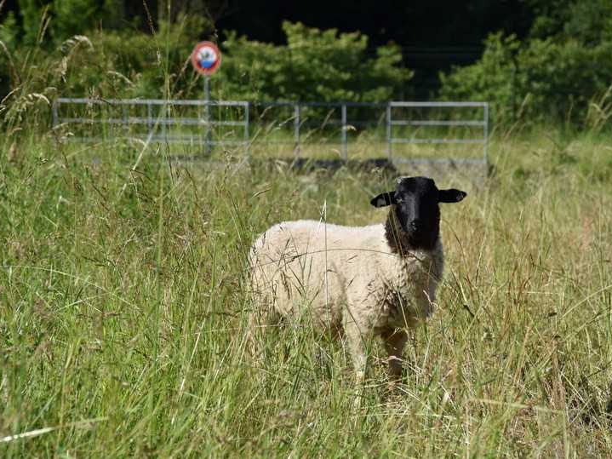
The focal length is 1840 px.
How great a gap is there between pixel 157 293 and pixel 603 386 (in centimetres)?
236

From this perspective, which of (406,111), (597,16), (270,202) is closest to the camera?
(270,202)

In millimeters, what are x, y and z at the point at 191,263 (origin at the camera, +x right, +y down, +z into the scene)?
(-400, 119, 6400)

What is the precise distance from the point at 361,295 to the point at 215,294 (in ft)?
7.59

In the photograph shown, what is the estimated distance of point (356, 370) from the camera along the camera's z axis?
7.47 metres

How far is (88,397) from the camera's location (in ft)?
17.0

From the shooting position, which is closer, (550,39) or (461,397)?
(461,397)

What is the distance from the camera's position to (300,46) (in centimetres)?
4562

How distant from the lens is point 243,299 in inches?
249

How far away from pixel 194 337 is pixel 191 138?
8.32ft

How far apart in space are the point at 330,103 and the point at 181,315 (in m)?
24.8

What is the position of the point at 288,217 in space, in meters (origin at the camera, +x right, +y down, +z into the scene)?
(-0.09, -0.06, 9.59)

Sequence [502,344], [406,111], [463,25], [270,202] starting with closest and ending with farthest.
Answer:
[502,344], [270,202], [406,111], [463,25]

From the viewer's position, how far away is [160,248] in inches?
230

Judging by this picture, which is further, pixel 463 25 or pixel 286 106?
pixel 463 25

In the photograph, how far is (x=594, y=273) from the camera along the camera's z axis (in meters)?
9.49

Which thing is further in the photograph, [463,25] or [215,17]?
[463,25]

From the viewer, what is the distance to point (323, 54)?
150ft

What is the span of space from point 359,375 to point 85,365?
1.83 m

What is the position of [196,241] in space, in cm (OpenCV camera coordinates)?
(-40, 4, 666)

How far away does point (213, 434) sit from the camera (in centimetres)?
502

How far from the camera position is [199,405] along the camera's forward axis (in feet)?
16.8

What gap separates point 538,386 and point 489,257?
3.28m
